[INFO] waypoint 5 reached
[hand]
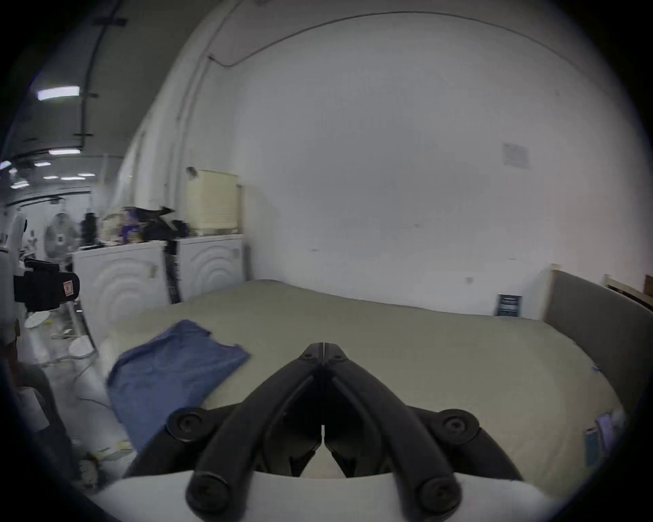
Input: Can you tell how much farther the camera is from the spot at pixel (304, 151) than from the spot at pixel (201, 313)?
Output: 46.4 centimetres
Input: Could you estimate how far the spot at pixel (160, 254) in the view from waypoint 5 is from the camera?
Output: 80.9 centimetres
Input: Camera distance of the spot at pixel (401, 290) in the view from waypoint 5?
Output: 107.8 centimetres
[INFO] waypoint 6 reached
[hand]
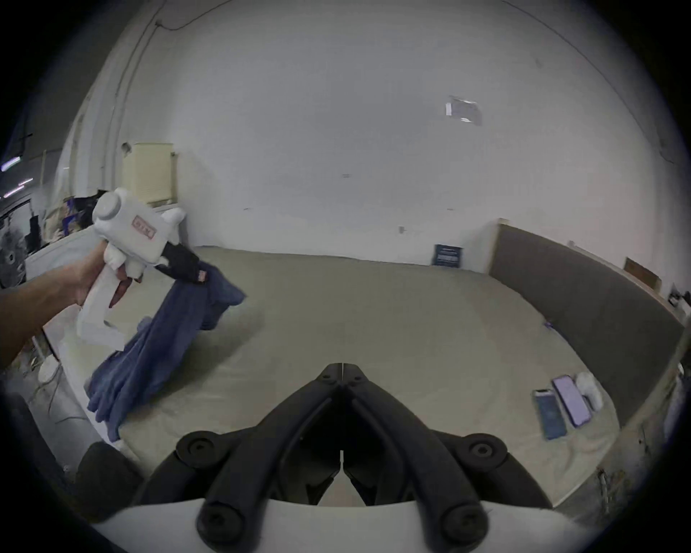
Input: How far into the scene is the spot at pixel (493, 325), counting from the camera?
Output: 53.9 centimetres
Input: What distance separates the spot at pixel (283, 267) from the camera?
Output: 96.6 centimetres
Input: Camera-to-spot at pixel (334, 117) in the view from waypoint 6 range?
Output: 92.8 centimetres
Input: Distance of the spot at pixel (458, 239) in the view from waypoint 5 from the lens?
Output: 90.9 centimetres
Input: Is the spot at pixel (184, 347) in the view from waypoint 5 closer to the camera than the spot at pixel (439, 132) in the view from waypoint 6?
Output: yes
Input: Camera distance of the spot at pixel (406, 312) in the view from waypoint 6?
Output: 63.4 centimetres
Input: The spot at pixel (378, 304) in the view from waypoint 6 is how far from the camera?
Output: 67.7 centimetres
